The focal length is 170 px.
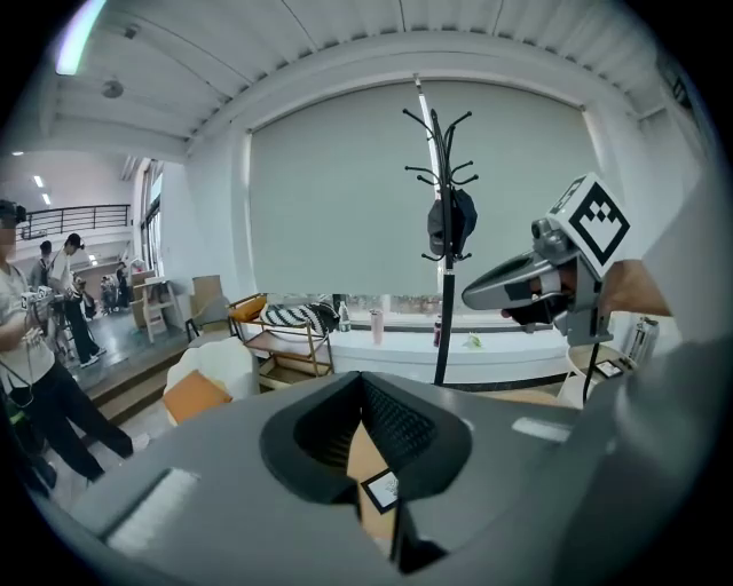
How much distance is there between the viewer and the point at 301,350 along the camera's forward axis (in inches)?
44.40

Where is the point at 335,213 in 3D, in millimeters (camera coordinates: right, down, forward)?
(-227, -612, 1309)

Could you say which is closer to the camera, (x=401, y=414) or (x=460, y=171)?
(x=401, y=414)

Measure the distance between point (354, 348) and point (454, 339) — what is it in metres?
0.790

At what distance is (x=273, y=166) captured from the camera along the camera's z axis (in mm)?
1344

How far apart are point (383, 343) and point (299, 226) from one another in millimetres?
1212

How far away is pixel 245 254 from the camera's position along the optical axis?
1547mm

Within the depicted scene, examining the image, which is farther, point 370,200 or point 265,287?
point 265,287

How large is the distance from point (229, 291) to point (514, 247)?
2.612m

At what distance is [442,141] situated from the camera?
0.565 metres

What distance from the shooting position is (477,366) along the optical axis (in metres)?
1.080

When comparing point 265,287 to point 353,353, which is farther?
point 265,287

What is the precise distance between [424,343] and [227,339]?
162.2cm

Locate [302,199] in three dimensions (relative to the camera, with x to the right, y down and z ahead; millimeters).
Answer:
(-519, -776, 1347)

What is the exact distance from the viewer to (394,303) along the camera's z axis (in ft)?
5.013

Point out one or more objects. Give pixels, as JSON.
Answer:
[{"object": "wooden table", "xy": [368, 452]}]

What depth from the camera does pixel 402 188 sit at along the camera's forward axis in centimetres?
114.7

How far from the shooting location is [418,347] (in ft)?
3.979
